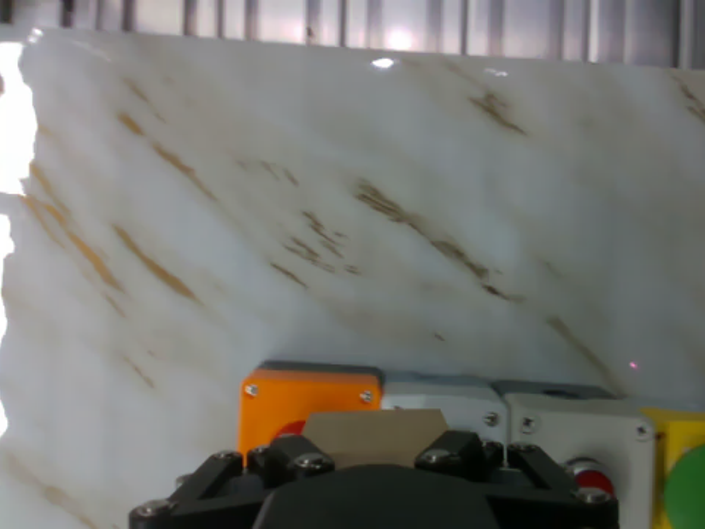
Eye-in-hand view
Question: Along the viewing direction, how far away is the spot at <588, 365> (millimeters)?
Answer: 427 mm

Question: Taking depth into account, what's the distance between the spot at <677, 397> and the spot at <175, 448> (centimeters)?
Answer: 32.8 cm

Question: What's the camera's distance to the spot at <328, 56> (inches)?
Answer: 17.0 in

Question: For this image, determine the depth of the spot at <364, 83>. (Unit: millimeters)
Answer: 431 mm

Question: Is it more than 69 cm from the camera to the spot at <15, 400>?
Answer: No

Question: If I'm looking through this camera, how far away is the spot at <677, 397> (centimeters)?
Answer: 42.4 cm

